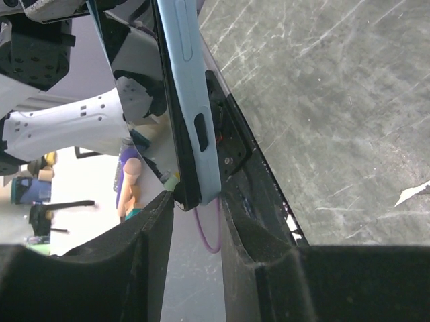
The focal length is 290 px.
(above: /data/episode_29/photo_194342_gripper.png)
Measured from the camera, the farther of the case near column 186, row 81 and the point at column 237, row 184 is the point at column 237, row 184.
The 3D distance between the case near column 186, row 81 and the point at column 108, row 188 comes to 284.4 centimeters.
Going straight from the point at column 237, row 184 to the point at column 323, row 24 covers 23.1 centimeters.
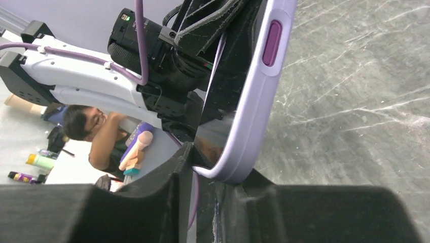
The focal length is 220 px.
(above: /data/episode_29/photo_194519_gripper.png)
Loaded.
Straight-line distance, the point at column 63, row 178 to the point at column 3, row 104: 106.3 centimeters.
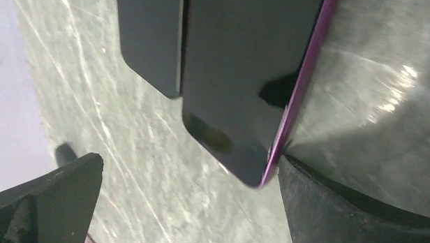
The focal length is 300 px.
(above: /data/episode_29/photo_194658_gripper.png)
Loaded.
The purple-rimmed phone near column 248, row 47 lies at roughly 13.1 centimeters from the camera.
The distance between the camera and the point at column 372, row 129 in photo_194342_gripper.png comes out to 26.5 centimeters.
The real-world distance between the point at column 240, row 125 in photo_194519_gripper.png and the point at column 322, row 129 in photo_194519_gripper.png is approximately 28.8 centimeters.
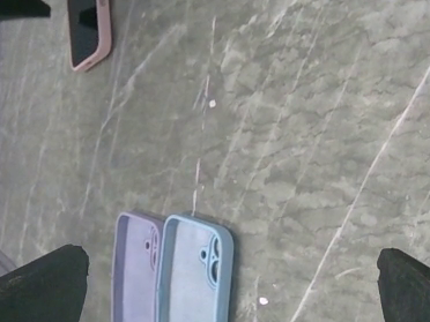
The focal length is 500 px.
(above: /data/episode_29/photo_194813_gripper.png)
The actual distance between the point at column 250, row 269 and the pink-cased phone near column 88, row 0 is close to 32.7 centimeters.
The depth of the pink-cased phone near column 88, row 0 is 51.1 centimeters.
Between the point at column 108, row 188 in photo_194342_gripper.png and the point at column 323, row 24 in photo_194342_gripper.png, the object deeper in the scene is the point at column 108, row 188 in photo_194342_gripper.png.
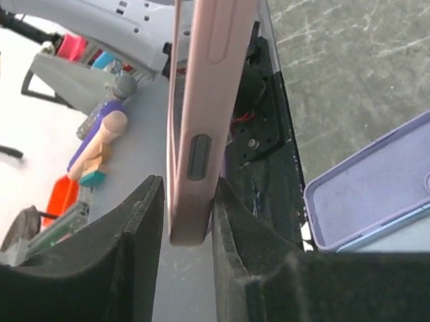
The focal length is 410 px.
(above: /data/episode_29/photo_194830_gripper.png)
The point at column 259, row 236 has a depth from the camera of 9.2 centimeters.
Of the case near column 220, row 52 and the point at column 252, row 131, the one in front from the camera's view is the case near column 220, row 52.
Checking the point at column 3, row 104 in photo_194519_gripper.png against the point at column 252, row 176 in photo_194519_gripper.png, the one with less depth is the point at column 252, row 176 in photo_194519_gripper.png.
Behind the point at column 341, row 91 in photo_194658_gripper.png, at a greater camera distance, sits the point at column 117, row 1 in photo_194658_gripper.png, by 8.6 centimeters.
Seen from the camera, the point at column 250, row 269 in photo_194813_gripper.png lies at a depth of 32.9 centimeters.
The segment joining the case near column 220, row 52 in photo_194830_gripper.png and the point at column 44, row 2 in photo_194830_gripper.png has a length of 40.0 centimeters.
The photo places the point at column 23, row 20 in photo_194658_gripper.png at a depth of 41.7 centimeters.
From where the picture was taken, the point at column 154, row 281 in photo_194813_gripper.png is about 41.5 centimeters away.
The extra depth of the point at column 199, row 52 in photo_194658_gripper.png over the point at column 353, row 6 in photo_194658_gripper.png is 5.0 centimeters.
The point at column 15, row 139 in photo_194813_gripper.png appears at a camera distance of 70.5 centimeters.
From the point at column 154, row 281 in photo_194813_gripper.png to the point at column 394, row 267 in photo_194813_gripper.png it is 31.3 centimeters.
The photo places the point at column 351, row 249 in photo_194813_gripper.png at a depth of 26.6 centimeters.
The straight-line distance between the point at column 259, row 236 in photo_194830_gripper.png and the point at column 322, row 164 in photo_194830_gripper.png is 34.9 centimeters.
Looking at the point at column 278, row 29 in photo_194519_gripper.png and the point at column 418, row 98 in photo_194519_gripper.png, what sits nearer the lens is the point at column 278, row 29 in photo_194519_gripper.png.
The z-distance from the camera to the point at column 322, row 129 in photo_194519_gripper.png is 32.3 centimeters.
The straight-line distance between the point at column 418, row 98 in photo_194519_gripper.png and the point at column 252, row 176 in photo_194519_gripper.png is 27.4 centimeters.
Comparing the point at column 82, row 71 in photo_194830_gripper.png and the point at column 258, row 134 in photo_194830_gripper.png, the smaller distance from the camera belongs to the point at column 258, row 134 in photo_194830_gripper.png.
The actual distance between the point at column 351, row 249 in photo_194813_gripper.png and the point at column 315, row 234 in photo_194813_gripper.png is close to 2.7 centimeters.
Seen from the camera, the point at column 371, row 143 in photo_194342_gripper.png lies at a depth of 26.6 centimeters.
